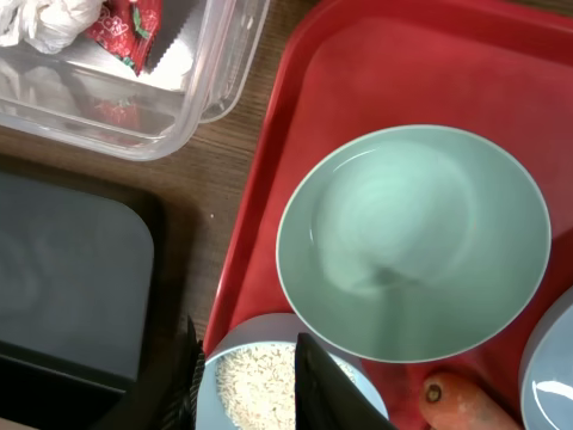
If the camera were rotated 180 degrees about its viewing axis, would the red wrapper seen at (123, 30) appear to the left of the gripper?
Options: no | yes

no

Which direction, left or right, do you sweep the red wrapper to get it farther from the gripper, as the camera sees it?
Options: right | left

left

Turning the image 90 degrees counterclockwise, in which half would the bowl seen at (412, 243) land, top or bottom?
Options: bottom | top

top

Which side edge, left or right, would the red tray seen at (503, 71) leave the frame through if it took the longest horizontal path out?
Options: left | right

left

